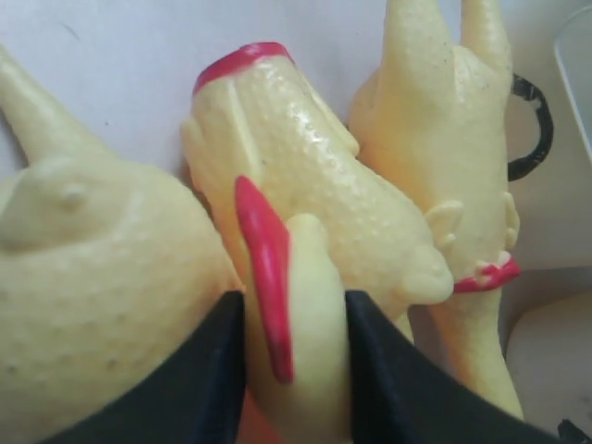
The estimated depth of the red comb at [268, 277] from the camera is 9.0cm.
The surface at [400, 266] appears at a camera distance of 15.7cm.
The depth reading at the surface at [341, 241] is 15.5cm.
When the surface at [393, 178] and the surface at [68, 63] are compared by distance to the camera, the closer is the surface at [68, 63].
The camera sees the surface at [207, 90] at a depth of 17.8cm.
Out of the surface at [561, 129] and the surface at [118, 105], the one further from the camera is the surface at [561, 129].
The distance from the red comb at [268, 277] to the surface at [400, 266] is 7.9cm.
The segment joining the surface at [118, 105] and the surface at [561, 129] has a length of 21.4cm.
